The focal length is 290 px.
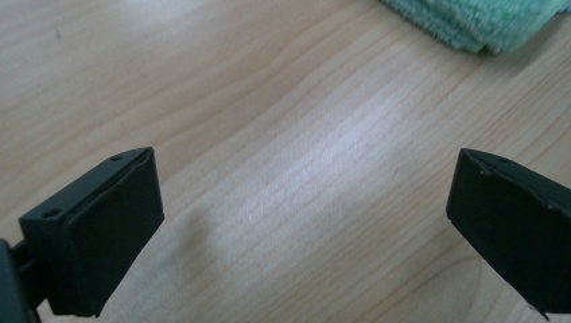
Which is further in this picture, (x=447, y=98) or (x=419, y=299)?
(x=447, y=98)

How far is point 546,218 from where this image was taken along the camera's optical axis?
0.06 meters

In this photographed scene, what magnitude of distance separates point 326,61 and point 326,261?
0.320ft

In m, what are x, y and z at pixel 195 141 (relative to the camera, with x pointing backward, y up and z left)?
(-0.130, 0.009, 0.040)

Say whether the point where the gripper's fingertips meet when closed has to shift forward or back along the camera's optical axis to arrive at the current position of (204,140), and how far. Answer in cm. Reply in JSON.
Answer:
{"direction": "forward", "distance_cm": 1.8}

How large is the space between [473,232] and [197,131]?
0.11 meters

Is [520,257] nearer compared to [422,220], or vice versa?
[520,257]

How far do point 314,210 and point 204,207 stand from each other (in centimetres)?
4.4

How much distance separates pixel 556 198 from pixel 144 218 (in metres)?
0.10

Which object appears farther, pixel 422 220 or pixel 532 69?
pixel 532 69

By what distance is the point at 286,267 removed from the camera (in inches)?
4.22

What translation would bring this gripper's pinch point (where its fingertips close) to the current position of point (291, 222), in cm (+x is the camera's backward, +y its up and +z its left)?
(-0.3, -2.2, 0.8)

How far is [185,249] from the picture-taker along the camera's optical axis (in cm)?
11.0

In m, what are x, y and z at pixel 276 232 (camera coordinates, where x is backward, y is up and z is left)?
(-0.113, -0.027, 0.003)

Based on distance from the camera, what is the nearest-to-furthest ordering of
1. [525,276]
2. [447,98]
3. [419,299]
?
1. [525,276]
2. [419,299]
3. [447,98]

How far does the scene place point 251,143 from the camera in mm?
129

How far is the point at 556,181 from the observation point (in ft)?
0.40

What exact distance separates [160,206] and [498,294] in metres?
0.12

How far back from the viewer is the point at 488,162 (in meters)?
0.08

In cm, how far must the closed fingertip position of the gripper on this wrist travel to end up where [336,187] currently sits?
1.6

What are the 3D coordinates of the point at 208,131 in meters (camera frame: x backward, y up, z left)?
(-0.132, 0.014, 0.035)

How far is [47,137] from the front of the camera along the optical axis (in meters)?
0.13

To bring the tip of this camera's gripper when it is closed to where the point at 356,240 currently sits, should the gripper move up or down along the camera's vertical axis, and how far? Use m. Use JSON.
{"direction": "down", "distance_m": 0.028}

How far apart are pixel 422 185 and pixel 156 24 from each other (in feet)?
0.52

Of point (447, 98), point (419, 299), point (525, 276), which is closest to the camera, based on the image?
point (525, 276)

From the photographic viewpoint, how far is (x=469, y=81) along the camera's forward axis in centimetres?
14.3

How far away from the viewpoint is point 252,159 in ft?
0.41
